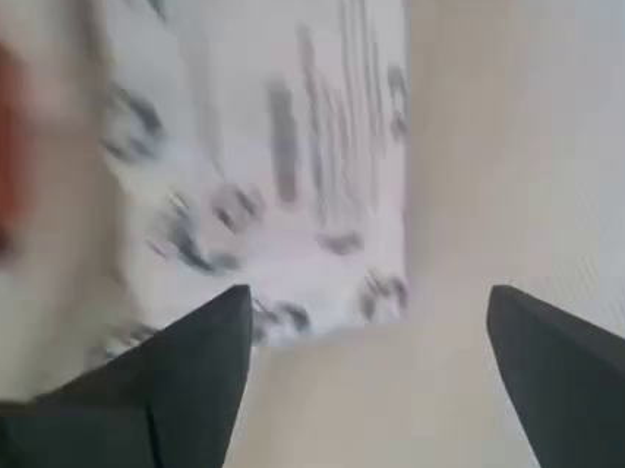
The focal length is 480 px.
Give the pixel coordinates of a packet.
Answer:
(274, 163)

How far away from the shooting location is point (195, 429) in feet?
0.26

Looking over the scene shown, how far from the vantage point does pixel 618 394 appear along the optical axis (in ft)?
0.22

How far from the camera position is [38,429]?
47 mm

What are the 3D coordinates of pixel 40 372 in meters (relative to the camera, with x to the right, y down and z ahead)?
(-0.132, 0.067, 0.230)

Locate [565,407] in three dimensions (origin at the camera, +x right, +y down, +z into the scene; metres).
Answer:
(0.043, 0.029, 0.079)

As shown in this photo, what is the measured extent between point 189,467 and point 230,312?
0.03m

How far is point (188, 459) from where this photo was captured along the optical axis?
0.08 meters

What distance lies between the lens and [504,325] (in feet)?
0.33

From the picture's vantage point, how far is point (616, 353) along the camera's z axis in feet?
0.24

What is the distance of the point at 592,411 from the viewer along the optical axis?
0.07 metres

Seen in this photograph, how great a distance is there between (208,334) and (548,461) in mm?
66

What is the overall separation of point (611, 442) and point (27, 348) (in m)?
0.24

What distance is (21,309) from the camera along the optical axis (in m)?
0.22
